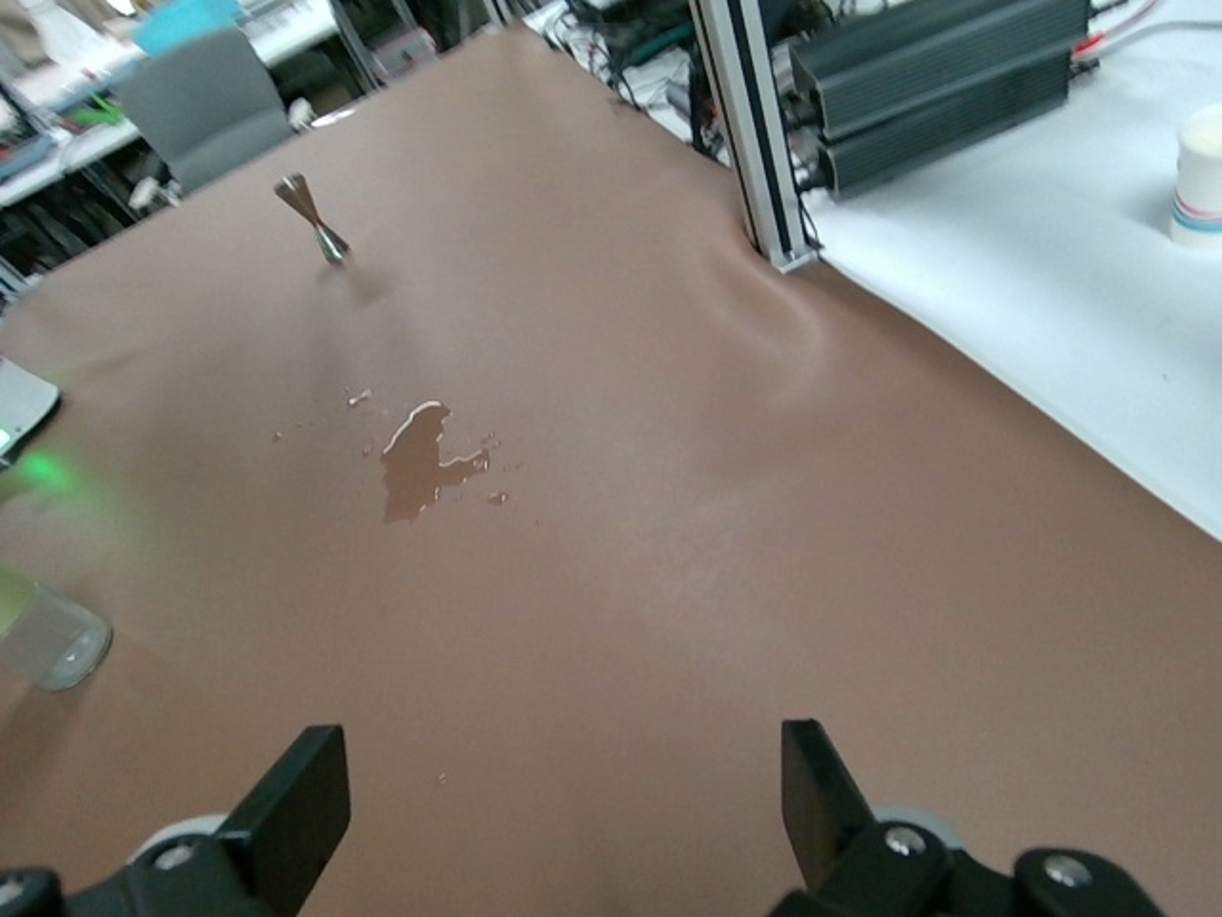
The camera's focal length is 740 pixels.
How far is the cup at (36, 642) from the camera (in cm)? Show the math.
Physical span ≈ 7.6 cm
Edge pixels: (20, 675), (60, 595)
Apparent span = sqrt((60 - 20)^2 + (675 - 595)^2) = 89 px
Distance from the camera = focal length * physical span / apparent span = 740 * 7.6 / 89 = 63.2 cm
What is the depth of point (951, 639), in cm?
43.0
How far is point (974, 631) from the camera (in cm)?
42.8
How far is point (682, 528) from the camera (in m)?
0.549
